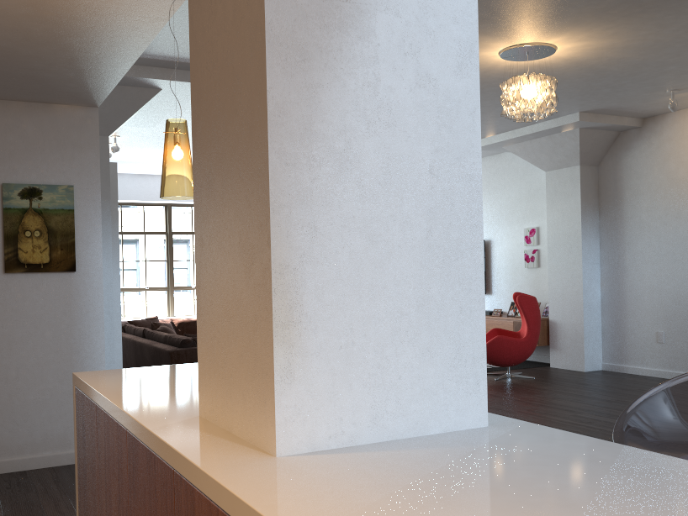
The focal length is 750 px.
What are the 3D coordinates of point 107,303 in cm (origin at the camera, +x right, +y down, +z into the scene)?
(-208, 40, 654)

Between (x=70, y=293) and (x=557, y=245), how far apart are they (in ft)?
20.9

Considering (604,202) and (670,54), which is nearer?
(670,54)

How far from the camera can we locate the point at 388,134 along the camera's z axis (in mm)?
1836

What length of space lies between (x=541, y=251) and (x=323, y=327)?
8.93 metres

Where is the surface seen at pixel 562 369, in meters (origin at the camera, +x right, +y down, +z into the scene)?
(2.77, 1.41, 9.42)

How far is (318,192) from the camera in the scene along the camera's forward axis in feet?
5.71

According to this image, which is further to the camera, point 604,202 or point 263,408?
point 604,202

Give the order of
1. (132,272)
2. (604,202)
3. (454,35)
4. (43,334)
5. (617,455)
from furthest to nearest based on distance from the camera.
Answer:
(132,272)
(604,202)
(43,334)
(454,35)
(617,455)

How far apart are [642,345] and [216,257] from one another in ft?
25.6

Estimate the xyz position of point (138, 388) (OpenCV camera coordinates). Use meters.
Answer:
(-0.77, 0.49, 2.79)

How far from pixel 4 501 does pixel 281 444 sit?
11.0ft

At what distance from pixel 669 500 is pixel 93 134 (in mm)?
4816

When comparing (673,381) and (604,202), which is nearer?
(673,381)

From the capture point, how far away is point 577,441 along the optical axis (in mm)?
1751

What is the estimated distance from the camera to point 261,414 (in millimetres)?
1752

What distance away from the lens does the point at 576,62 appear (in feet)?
20.6

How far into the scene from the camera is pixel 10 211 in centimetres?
500

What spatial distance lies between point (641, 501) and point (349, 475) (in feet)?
1.81

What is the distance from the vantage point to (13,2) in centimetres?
330

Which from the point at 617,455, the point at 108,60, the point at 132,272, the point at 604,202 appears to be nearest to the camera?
the point at 617,455

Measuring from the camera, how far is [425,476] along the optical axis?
148 cm

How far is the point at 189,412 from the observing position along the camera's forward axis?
2.27 m
